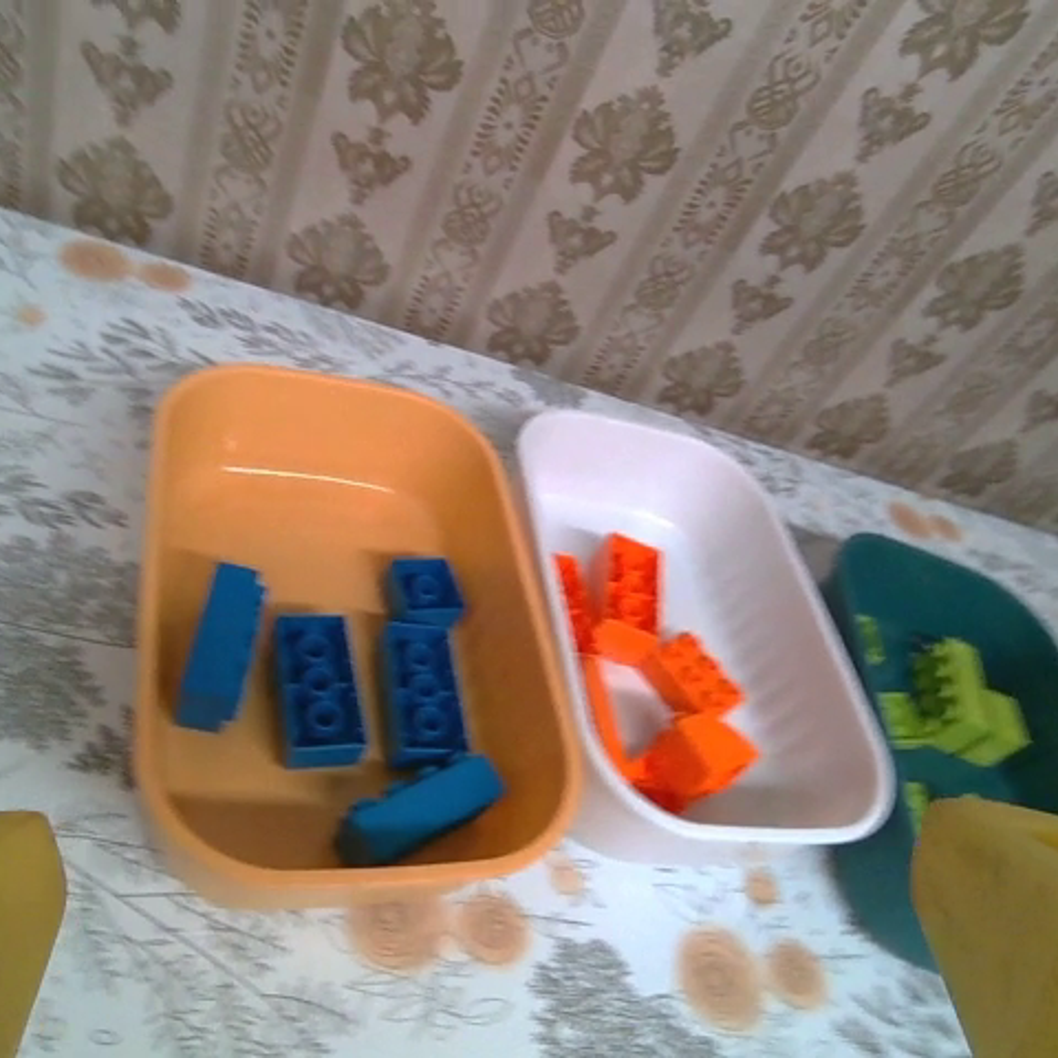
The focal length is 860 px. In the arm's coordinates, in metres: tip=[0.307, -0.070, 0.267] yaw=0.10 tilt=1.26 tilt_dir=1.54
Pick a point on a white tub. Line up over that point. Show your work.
White tub: pixel (772, 574)
Spot straight below the gripper: below the picture
Offset right in the picture ≈ 0.254 m
Offset up in the picture ≈ 0.278 m
Picture right, in the arm's axes = (cos(yaw), sin(yaw)) = (cos(0.10), sin(0.10)) = (0.995, 0.100)
Picture up, in the arm's axes = (-sin(yaw), cos(yaw)) = (-0.100, 0.995)
Move = offset right * picture right + offset up * picture up = 0.254 * (0.995, 0.100) + 0.278 * (-0.100, 0.995) = (0.225, 0.302) m
Goal = tip + move = (0.307, -0.070) + (0.225, 0.302) = (0.532, 0.232) m
Distance to move = sqrt(0.225^2 + 0.302^2) = 0.377 m
Lined up already (within 0.02 m)? 0.377 >= 0.02, so no
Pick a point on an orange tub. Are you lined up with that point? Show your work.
Orange tub: pixel (309, 474)
Spot straight below the gripper: below the picture
Offset right in the picture ≈ -0.002 m
Offset up in the picture ≈ 0.297 m
Picture right, in the arm's axes = (cos(yaw), sin(yaw)) = (cos(0.10), sin(0.10)) = (0.995, 0.100)
Picture up, in the arm's axes = (-sin(yaw), cos(yaw)) = (-0.100, 0.995)
Move = offset right * picture right + offset up * picture up = -0.002 * (0.995, 0.100) + 0.297 * (-0.100, 0.995) = (-0.032, 0.295) m
Goal = tip + move = (0.307, -0.070) + (-0.032, 0.295) = (0.275, 0.225) m
Distance to move = sqrt((-0.032)^2 + 0.295^2) = 0.297 m
Lined up (within 0.02 m)? 0.297 >= 0.02, so no
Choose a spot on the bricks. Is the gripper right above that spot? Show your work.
Bricks: pixel (424, 691)
Spot straight below the gripper: below the picture
Offset right in the picture ≈ 0.065 m
Offset up in the picture ≈ 0.177 m
Picture right, in the arm's axes = (cos(yaw), sin(yaw)) = (cos(0.10), sin(0.10)) = (0.995, 0.100)
Picture up, in the arm's axes = (-sin(yaw), cos(yaw)) = (-0.100, 0.995)
Move = offset right * picture right + offset up * picture up = 0.065 * (0.995, 0.100) + 0.177 * (-0.100, 0.995) = (0.047, 0.183) m
Goal = tip + move = (0.307, -0.070) + (0.047, 0.183) = (0.354, 0.113) m
Distance to move = sqrt(0.047^2 + 0.183^2) = 0.189 m
Lined up (within 0.02 m)? 0.189 >= 0.02, so no
